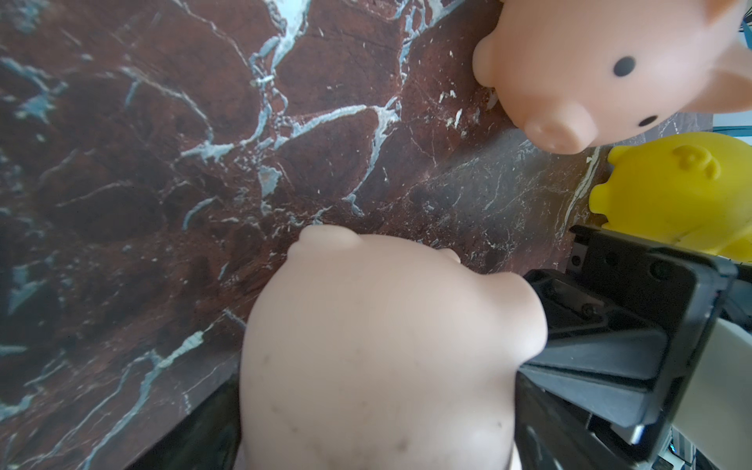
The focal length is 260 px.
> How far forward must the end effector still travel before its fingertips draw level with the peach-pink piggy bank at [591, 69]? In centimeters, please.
Roughly 7.3 centimeters ahead of the tips.
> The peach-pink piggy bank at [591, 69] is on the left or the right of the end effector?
From what I can see, right.
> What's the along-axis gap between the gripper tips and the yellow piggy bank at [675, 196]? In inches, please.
5.8 inches forward.
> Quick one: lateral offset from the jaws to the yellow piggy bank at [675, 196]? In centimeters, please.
25.2 centimeters right to line up with the yellow piggy bank at [675, 196].
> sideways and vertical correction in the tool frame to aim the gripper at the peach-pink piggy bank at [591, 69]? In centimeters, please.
Aligning the claw with the peach-pink piggy bank at [591, 69] in the gripper's own frame takes 9.6 centimeters right and 9.6 centimeters up.
